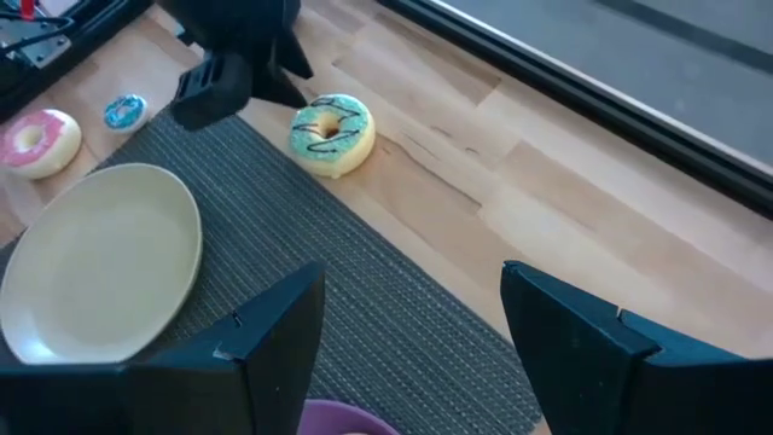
> Looking at this photo directly, which side of the picture is the cream plate at (103, 265) on, right or left?
a: left
b: right
a
> If the camera were level and pointing due north, would the cream plate at (103, 265) be toward the east or west?
a: west
b: east
a
